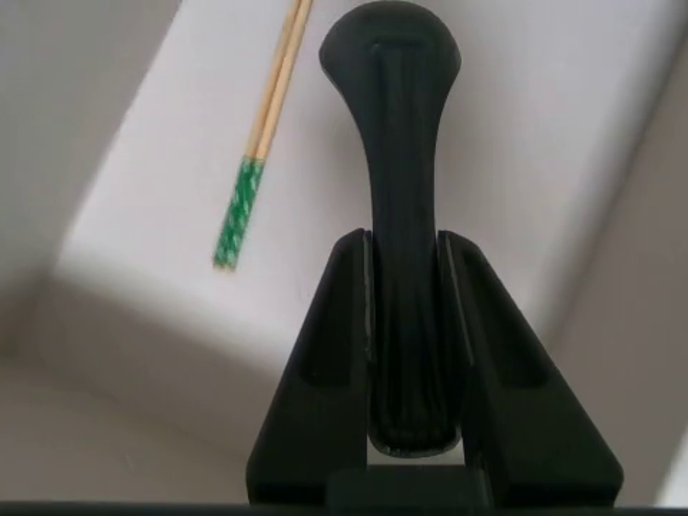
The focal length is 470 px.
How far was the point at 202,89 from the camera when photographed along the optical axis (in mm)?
321

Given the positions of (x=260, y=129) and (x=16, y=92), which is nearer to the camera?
(x=16, y=92)

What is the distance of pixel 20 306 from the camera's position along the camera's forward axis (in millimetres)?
312

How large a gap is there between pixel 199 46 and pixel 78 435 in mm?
252

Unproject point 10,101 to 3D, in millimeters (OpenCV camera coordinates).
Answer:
(-160, -76, 234)

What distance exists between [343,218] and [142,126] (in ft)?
0.481

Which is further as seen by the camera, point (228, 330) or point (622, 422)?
point (228, 330)

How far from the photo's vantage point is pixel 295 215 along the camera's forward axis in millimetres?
320

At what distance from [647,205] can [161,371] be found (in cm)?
32.5

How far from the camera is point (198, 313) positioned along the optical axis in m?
0.317

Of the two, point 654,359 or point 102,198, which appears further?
point 102,198

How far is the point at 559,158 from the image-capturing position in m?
0.321

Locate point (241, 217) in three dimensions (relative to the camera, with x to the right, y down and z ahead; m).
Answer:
(-0.068, -0.027, 0.316)

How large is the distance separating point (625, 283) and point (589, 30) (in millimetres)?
173

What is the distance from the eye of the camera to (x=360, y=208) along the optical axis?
0.318 metres

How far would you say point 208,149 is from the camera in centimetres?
32.0

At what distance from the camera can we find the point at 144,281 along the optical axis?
0.319 metres
